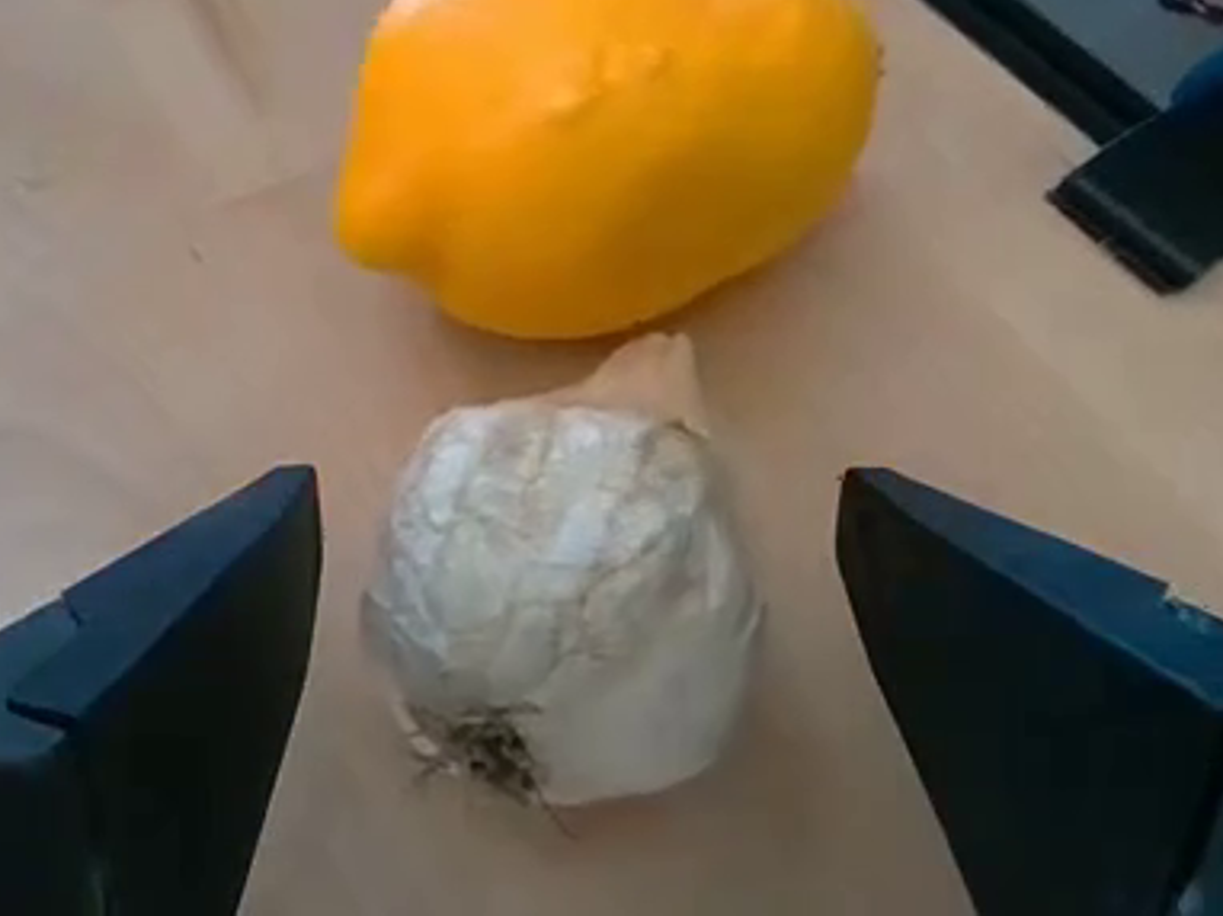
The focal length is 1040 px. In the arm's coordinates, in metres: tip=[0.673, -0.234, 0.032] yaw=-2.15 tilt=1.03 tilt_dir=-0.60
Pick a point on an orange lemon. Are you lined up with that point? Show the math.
Orange lemon: pixel (606, 104)
Spot straight below the gripper: (590, 530)
Error right in the image ~ 0.001 m
Error up in the image ~ 0.039 m
Image right, in the arm's axes = (cos(yaw), sin(yaw)) = (cos(-2.15), sin(-2.15)) = (-0.547, -0.837)
Image up, in the arm's axes = (-sin(yaw), cos(yaw)) = (0.837, -0.547)
Move = error right * image right + error up * image up = 0.001 * (-0.547, -0.837) + 0.039 * (0.837, -0.547) = (0.032, -0.022) m
Goal = tip + move = (0.673, -0.234) + (0.032, -0.022) = (0.705, -0.256) m
Distance to move = sqrt(0.032**2 + (-0.022)**2) = 0.039 m
Lined up (within 0.02 m)? 0.039 >= 0.02, so no
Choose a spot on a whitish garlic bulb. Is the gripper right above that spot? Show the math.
Whitish garlic bulb: pixel (565, 603)
Spot straight below the gripper: (590, 530)
Error right in the image ~ -0.005 m
Error up in the image ~ -0.015 m
Image right, in the arm's axes = (cos(yaw), sin(yaw)) = (cos(-2.15), sin(-2.15)) = (-0.547, -0.837)
Image up, in the arm's axes = (-sin(yaw), cos(yaw)) = (0.837, -0.547)
Move = error right * image right + error up * image up = -0.005 * (-0.547, -0.837) + (-0.015) * (0.837, -0.547) = (-0.010, 0.012) m
Goal = tip + move = (0.673, -0.234) + (-0.010, 0.012) = (0.663, -0.222) m
Distance to move = sqrt((-0.010)**2 + 0.012**2) = 0.016 m
Lined up (within 0.02 m)? 0.016 < 0.02, so yes
